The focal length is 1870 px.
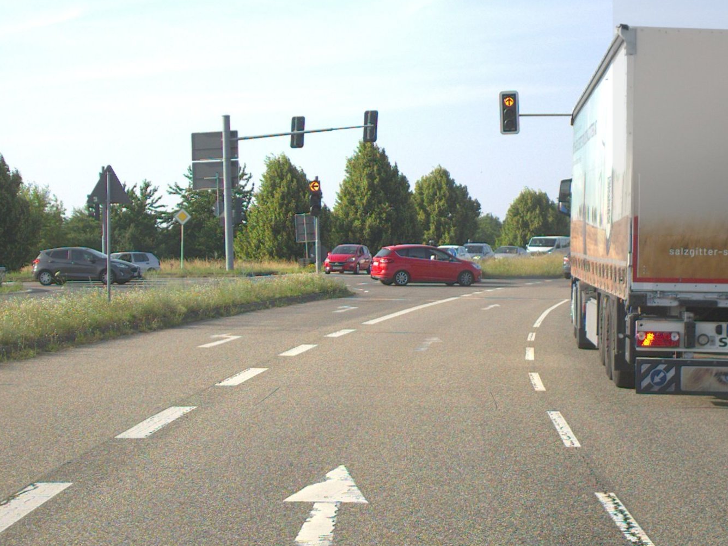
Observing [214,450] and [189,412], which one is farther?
[189,412]

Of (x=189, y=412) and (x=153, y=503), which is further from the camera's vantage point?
(x=189, y=412)

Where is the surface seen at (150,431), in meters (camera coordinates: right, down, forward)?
(-1.80, 1.33, 15.66)

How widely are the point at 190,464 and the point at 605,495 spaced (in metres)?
3.19

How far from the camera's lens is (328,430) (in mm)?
15990

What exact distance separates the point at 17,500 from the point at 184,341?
19138mm

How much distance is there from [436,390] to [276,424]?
4373mm

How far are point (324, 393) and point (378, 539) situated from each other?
10.1 metres

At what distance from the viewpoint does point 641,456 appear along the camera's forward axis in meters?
14.2

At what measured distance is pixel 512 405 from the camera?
18.8 m

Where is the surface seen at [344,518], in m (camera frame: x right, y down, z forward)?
(-0.11, 1.40, 10.70)

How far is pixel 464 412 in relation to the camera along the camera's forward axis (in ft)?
59.1

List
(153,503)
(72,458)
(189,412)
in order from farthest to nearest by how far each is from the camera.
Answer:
(189,412) → (72,458) → (153,503)

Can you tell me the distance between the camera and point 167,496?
1156 centimetres

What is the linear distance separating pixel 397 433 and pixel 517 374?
8.09m

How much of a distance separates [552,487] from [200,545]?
324 centimetres

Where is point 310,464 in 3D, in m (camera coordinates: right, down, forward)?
(-0.38, 1.37, 13.37)

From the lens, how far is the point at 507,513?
1113 centimetres

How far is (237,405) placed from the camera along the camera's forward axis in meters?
18.3

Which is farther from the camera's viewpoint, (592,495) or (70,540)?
(592,495)

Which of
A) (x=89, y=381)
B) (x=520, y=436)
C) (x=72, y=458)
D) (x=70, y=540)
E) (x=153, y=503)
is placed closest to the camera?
(x=70, y=540)

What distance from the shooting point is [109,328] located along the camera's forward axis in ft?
101

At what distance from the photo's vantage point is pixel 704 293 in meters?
18.4
